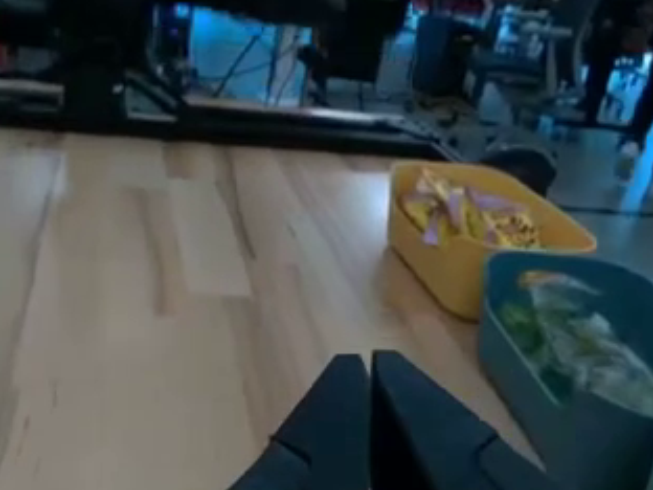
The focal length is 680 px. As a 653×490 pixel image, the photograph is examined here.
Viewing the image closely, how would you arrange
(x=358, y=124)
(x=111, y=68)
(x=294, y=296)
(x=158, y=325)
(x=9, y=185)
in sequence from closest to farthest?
1. (x=158, y=325)
2. (x=294, y=296)
3. (x=9, y=185)
4. (x=111, y=68)
5. (x=358, y=124)

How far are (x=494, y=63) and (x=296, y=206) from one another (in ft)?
11.85

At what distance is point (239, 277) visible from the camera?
451 mm

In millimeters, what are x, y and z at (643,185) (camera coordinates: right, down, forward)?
(1752, -328, 3879)

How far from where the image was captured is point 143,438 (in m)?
0.30

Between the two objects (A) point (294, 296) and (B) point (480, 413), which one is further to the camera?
(A) point (294, 296)

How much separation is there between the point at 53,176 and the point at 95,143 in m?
0.10

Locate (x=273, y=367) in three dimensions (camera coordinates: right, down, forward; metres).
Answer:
(-0.029, 0.066, 0.364)

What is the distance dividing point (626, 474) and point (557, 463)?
2.9 cm

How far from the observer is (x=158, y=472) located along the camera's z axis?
11.06 inches

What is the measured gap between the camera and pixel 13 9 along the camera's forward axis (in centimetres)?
86.6

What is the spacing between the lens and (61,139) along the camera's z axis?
63.9cm

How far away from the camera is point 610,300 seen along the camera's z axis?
1.332ft

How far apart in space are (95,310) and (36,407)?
0.291 ft

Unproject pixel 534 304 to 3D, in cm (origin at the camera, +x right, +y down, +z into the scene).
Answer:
(11.6, 3.4, 38.9)

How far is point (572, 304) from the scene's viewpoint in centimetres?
38.6

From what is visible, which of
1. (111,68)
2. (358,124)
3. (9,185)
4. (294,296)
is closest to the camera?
(294,296)

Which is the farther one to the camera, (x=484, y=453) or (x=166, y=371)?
(x=166, y=371)

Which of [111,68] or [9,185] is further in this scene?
[111,68]

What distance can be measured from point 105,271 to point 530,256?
0.26 metres

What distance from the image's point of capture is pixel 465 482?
0.211 ft

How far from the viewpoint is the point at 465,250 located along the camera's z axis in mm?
426

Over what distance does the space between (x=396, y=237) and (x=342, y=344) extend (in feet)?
0.46
